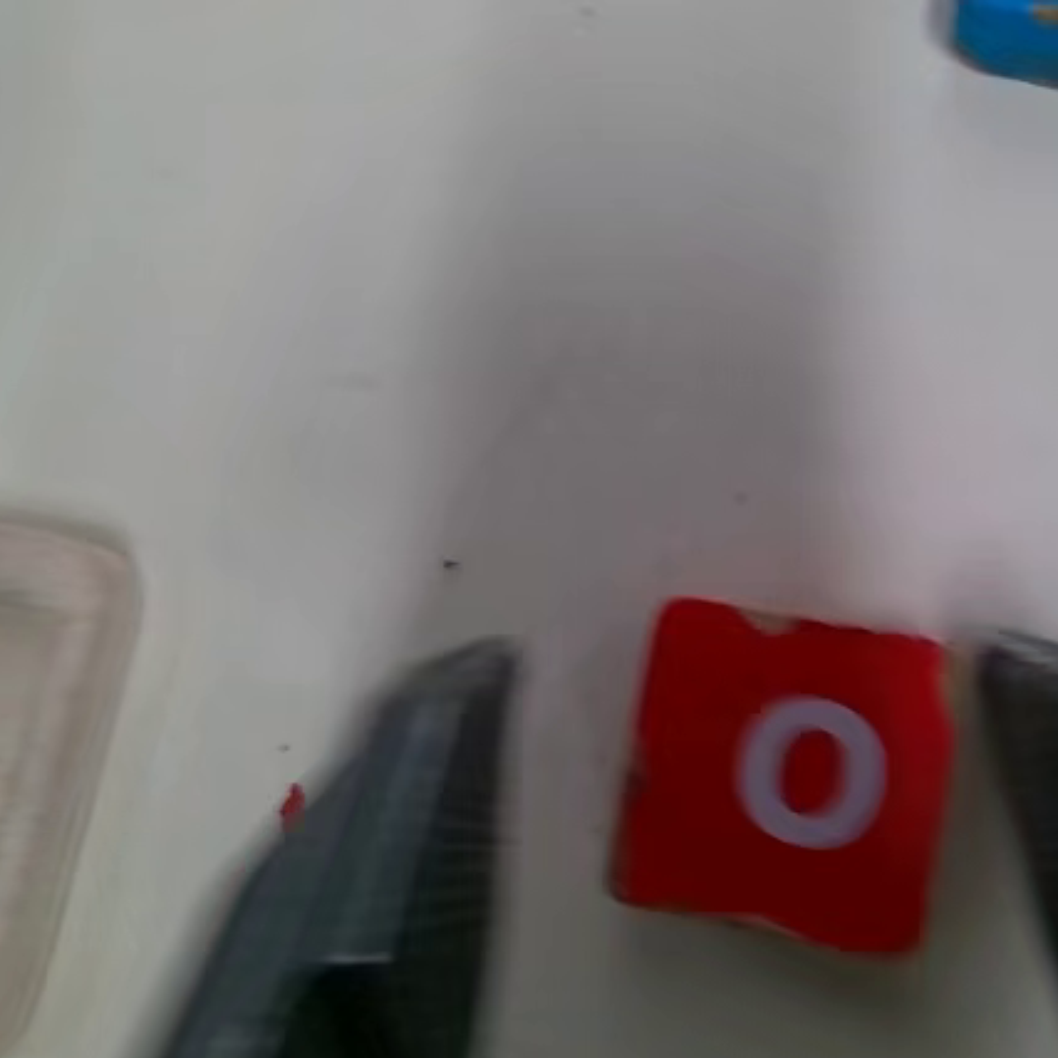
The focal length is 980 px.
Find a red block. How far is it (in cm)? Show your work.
Location: (789, 779)
Endpoints: (634, 751), (944, 804)
Apparent size = sqrt((944 - 634)**2 + (804 - 751)**2) = 314 px
Actual size ~ 3.1 cm
Depth = focal length * actual size / apparent size = 980 * 3.1 / 314 = 9.7 cm
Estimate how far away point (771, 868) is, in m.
0.10
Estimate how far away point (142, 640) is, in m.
0.12
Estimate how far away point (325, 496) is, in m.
0.12
